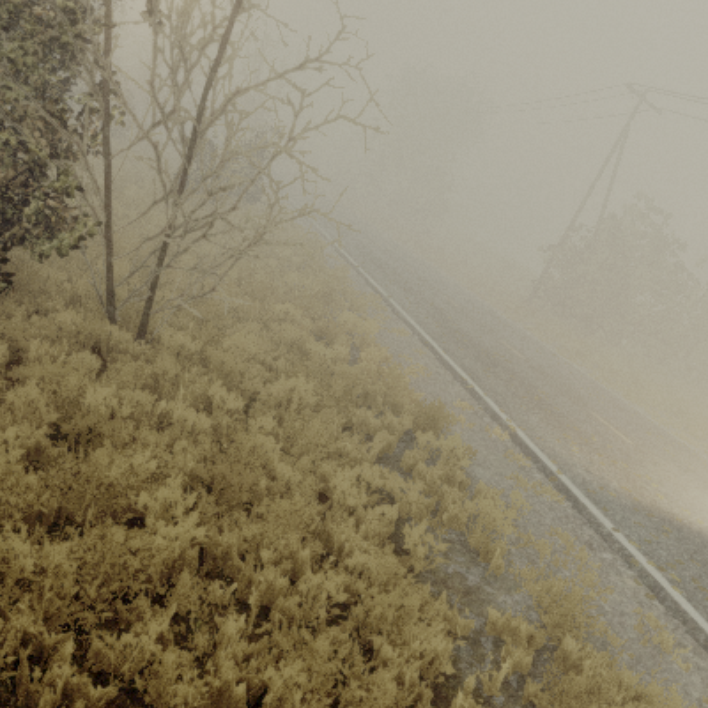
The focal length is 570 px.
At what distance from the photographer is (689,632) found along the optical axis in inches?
268

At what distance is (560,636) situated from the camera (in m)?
5.71

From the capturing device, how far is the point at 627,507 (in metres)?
9.42

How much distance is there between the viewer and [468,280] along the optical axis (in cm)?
3445

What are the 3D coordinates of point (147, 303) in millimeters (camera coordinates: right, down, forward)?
(-3034, -734, 8421)

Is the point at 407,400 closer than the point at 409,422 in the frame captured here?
No

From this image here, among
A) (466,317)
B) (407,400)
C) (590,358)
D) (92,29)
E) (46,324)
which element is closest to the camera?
(92,29)

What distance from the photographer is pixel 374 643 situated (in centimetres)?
478

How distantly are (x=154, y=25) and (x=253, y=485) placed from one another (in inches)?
226

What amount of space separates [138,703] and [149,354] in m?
5.41

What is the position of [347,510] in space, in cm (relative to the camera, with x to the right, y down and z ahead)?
(-7, 191, 683)

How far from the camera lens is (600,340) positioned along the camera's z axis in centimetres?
2842

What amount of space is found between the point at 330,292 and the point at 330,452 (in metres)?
8.31

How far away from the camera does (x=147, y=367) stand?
784 centimetres

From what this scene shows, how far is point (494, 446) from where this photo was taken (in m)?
10.3

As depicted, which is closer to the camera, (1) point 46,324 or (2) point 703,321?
(1) point 46,324

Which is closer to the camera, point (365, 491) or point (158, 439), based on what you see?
point (158, 439)

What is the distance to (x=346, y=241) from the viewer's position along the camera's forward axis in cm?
2781

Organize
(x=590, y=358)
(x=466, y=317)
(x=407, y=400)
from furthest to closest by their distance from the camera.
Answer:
(x=590, y=358) → (x=466, y=317) → (x=407, y=400)

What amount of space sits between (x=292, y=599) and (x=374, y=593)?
28.4 inches
